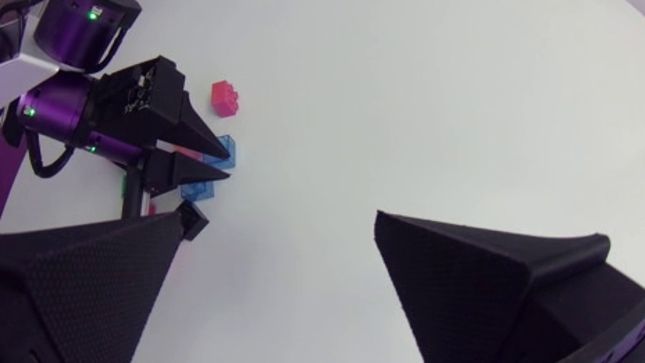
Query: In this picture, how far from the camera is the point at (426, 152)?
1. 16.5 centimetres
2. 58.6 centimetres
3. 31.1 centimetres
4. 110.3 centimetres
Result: 3
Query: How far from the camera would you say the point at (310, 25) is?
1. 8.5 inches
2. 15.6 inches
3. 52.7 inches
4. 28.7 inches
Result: 2
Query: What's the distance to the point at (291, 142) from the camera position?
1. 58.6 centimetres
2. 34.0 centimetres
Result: 2
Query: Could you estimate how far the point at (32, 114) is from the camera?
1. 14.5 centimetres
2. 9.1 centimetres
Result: 1
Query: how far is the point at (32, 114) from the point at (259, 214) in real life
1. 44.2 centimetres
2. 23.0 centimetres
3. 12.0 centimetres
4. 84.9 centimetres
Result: 2
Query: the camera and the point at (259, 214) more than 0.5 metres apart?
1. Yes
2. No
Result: 2
